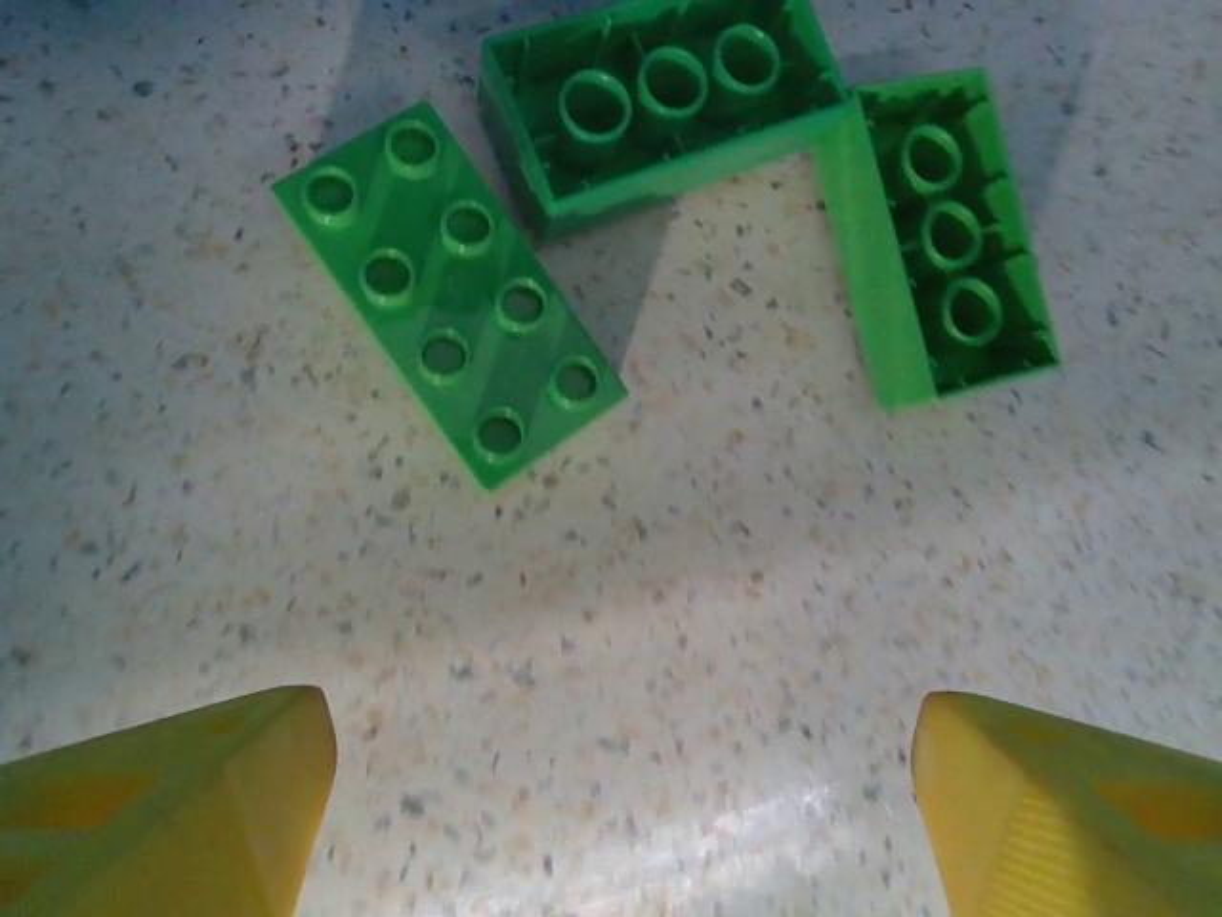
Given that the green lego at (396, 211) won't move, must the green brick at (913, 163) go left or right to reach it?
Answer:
left
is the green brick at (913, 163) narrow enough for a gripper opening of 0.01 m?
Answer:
no
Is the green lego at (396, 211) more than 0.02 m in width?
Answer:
yes
